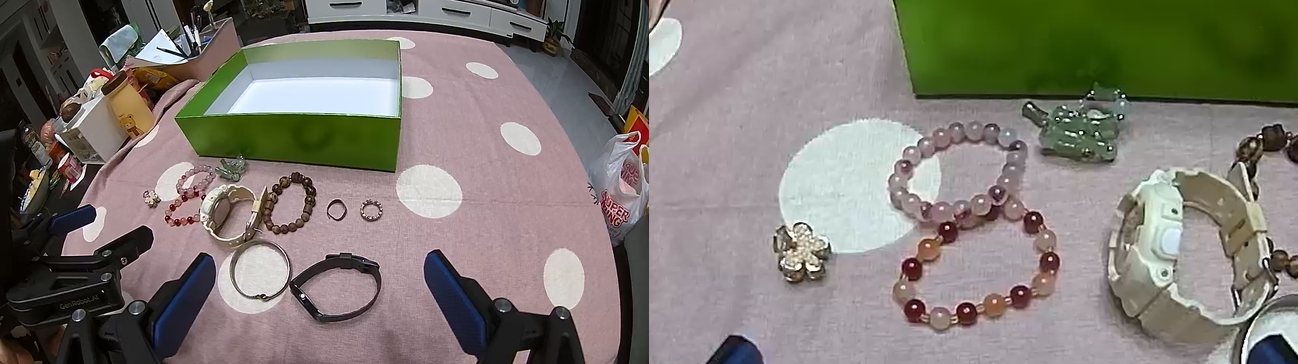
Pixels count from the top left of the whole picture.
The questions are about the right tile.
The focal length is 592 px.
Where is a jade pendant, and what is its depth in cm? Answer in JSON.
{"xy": [1084, 130], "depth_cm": 25.2}
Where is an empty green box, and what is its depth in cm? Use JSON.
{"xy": [1186, 44], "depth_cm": 23.7}
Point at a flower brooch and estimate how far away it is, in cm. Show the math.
Location: (802, 250)
Opposite edges: (798, 221), (807, 281)
Size in the image = √((807 - 798)² + (281 - 221)²) = 61 px
True size ≈ 2.4 cm
Depth = focal length · true size / size in the image = 592 · 2.4 / 61 = 23.3 cm
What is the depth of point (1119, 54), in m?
0.246
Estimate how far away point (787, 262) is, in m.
0.212
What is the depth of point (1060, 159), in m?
0.252
